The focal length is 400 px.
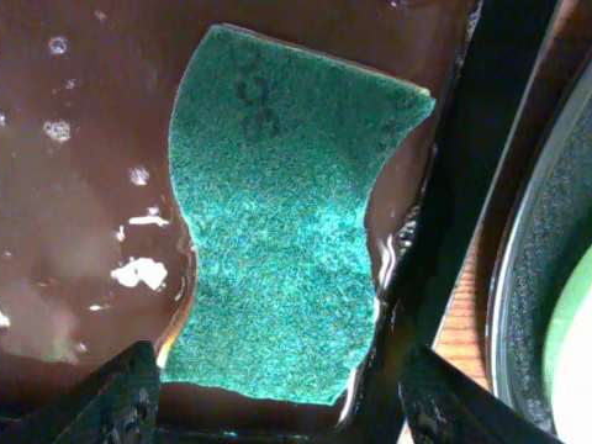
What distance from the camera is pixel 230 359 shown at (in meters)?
0.152

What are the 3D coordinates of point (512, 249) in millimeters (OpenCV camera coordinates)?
(83, 11, 157)

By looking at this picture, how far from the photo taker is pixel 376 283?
156 millimetres

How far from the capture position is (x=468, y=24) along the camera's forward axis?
12.9cm

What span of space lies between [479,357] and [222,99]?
0.515 ft

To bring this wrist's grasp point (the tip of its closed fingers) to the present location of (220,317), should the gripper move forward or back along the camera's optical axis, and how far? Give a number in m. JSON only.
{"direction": "forward", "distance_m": 0.053}

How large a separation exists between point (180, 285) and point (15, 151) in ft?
0.227

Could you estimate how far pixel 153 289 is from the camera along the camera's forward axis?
0.145 meters

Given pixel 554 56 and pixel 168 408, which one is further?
pixel 168 408

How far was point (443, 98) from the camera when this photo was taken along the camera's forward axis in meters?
0.136

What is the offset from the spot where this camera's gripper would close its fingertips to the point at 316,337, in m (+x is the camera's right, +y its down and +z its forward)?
(0.012, 0.010, 0.059)

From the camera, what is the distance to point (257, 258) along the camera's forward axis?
0.142m

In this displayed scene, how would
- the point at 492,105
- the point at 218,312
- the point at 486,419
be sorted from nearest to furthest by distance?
the point at 486,419, the point at 492,105, the point at 218,312

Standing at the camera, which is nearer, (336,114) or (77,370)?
(336,114)

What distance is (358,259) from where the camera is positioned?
148mm

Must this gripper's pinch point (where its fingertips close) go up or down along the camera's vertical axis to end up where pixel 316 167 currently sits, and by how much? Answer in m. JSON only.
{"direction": "up", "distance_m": 0.052}

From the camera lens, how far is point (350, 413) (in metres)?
0.175

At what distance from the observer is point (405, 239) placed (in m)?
0.152

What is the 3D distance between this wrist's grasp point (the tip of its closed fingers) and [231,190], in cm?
6.1

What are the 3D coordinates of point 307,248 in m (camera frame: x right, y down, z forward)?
(0.004, 0.009, 0.142)

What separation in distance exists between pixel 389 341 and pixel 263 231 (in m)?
0.069

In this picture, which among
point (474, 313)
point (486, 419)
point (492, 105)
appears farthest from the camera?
point (474, 313)

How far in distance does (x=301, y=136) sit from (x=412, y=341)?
8.4 centimetres

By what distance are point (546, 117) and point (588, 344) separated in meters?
0.102

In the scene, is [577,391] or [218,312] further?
[577,391]

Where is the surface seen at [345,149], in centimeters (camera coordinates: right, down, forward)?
(1.6, -2.4, 13.4)

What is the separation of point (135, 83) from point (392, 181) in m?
0.091
